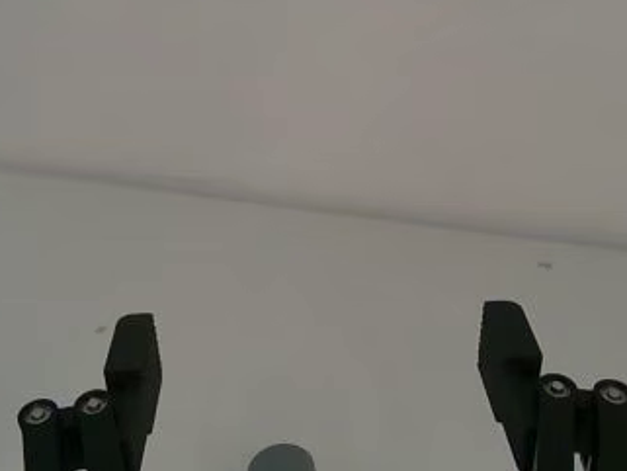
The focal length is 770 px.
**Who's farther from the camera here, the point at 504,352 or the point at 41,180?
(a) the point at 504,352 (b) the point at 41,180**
(b)

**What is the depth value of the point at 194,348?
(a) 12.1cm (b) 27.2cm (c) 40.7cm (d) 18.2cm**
(c)

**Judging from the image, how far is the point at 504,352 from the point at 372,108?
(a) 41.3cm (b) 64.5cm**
(a)

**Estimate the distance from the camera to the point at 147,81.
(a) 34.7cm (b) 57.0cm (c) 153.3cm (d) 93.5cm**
(b)

